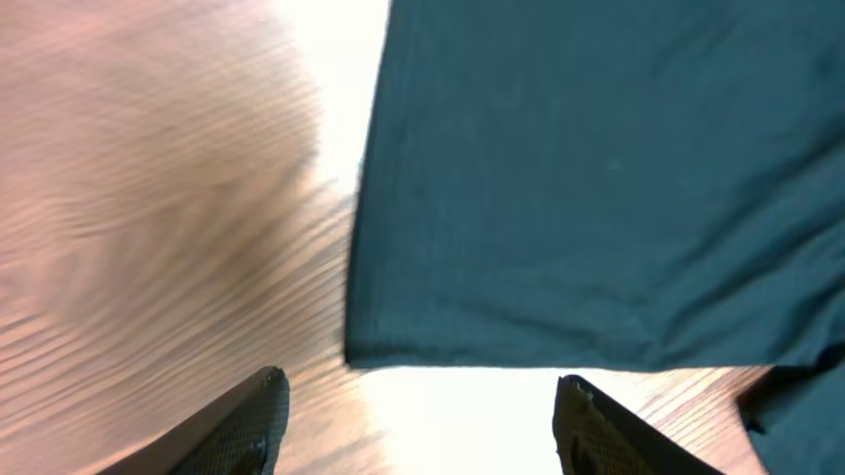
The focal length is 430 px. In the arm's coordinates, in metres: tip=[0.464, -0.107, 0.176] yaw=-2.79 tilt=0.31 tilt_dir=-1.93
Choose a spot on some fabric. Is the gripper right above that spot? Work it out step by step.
Fabric: at (600, 226)
Going straight down, the gripper lands at: (362, 230)
Offset right in the picture ≈ 0.165 m
Offset up in the picture ≈ -0.003 m
Picture right, in the arm's axes = (cos(yaw), sin(yaw)) = (cos(-2.79), sin(-2.79)) = (-0.939, -0.344)
Picture up, in the arm's axes = (-sin(yaw), cos(yaw)) = (0.344, -0.939)
Move = offset right × picture right + offset up × picture up = 0.165 × (-0.939, -0.344) + (-0.003) × (0.344, -0.939) = (-0.156, -0.054) m
Goal = tip + move = (0.464, -0.107) + (-0.156, -0.054) = (0.308, -0.161) m
Length of the move = √((-0.156)² + (-0.054)²) = 0.165 m
Lined up (within 0.02 m)? 0.165 ≥ 0.02, so no
